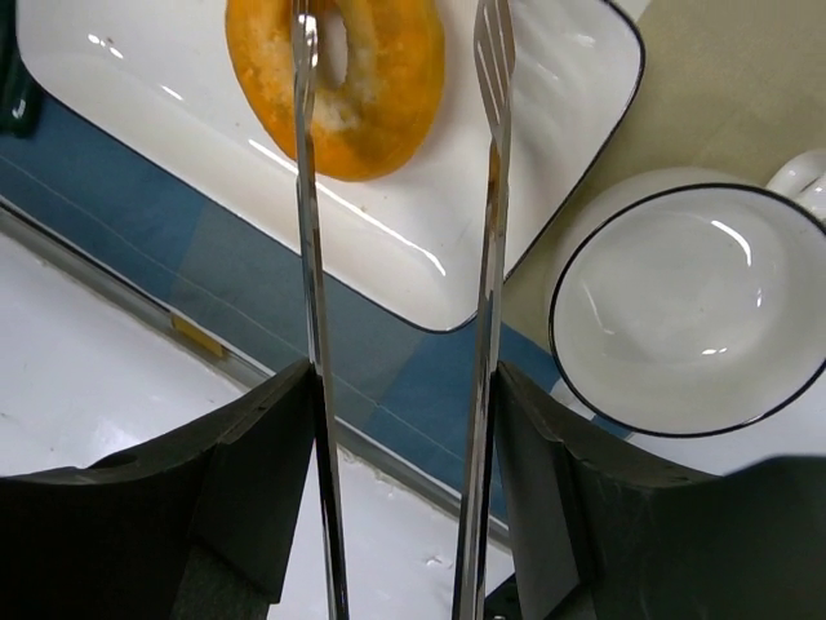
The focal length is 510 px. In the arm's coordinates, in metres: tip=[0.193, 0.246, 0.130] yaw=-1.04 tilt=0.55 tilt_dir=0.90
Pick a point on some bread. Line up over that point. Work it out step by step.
Bread: pixel (338, 84)
Where the gripper would land: (459, 272)
Gap right in the picture ~ -0.045 m
Gap up in the picture ~ 0.082 m
Picture right, in the arm's axes = (cos(yaw), sin(yaw)) = (cos(-1.04), sin(-1.04)) = (0.506, -0.862)
Picture up, in the arm's axes = (-sin(yaw), cos(yaw)) = (0.862, 0.506)
Move = gap right * picture right + gap up * picture up = -0.045 * (0.506, -0.862) + 0.082 * (0.862, 0.506) = (0.048, 0.080) m
New position = tip + move = (0.193, 0.246) + (0.048, 0.080) = (0.241, 0.326) m
Distance to move = sqrt(0.048**2 + 0.080**2) = 0.093 m
Lined up already (within 0.02 m)? 0.093 >= 0.02, so no
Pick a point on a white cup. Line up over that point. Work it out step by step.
White cup: pixel (684, 310)
Where the gripper would land: (459, 272)
Gap right in the picture ~ 0.106 m
Gap up in the picture ~ -0.013 m
Picture right, in the arm's axes = (cos(yaw), sin(yaw)) = (cos(-1.04), sin(-1.04)) = (0.506, -0.862)
Picture up, in the arm's axes = (-sin(yaw), cos(yaw)) = (0.862, 0.506)
Move = gap right * picture right + gap up * picture up = 0.106 * (0.506, -0.862) + (-0.013) * (0.862, 0.506) = (0.042, -0.098) m
New position = tip + move = (0.193, 0.246) + (0.042, -0.098) = (0.235, 0.148) m
Distance to move = sqrt(0.042**2 + (-0.098)**2) = 0.107 m
Lined up already (within 0.02 m)? 0.107 >= 0.02, so no
